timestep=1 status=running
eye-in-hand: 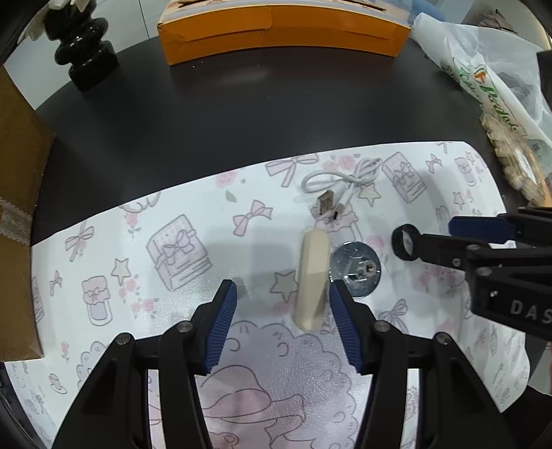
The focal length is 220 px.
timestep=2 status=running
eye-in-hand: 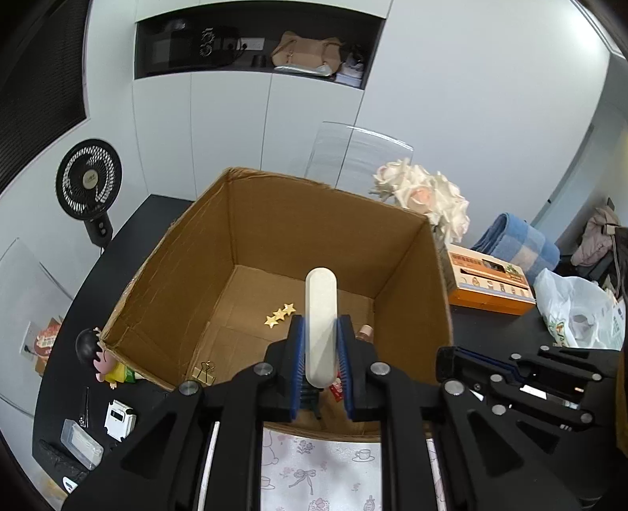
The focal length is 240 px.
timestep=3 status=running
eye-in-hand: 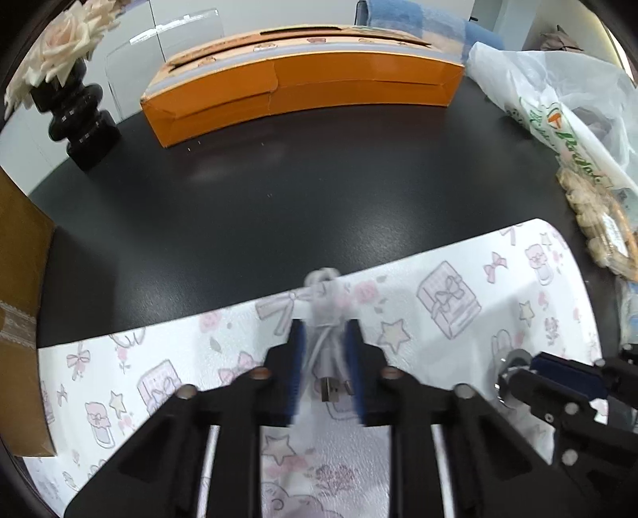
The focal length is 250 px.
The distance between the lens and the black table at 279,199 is 15.7 cm.
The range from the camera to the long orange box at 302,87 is 17.7 cm.
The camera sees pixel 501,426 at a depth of 4.6 cm.
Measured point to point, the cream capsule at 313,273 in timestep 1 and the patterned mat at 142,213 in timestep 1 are 12.0 cm apart.
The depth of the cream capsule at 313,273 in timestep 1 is 12.1 cm.
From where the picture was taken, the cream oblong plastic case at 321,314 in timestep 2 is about 12.8 cm away.
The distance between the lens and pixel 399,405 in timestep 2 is 5.6 cm.
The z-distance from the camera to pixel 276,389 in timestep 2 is 7.0 cm.
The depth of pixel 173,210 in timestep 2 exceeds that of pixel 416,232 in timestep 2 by 21.0 cm.
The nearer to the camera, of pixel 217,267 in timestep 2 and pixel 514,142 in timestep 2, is pixel 217,267 in timestep 2.
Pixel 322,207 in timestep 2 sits 31.7 cm from the camera.
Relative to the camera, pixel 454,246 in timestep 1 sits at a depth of 9.3 cm.
